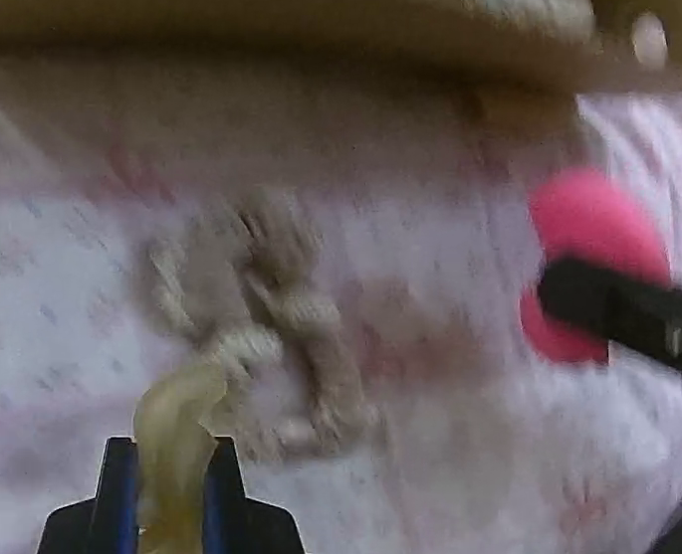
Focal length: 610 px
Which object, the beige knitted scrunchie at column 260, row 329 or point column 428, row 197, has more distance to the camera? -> point column 428, row 197
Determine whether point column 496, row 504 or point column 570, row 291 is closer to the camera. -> point column 570, row 291
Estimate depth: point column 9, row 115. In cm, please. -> approximately 15.2 centimeters
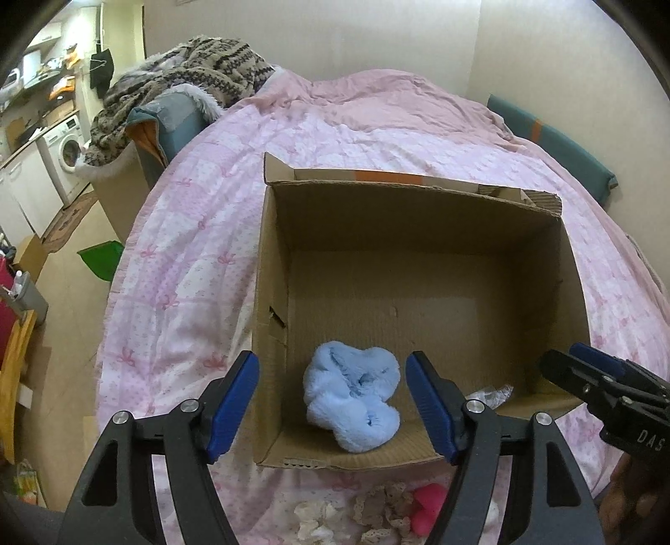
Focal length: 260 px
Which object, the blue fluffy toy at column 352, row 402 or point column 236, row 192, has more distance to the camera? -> point column 236, row 192
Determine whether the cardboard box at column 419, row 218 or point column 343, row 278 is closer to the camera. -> the cardboard box at column 419, row 218
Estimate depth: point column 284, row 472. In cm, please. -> approximately 17.2 centimeters
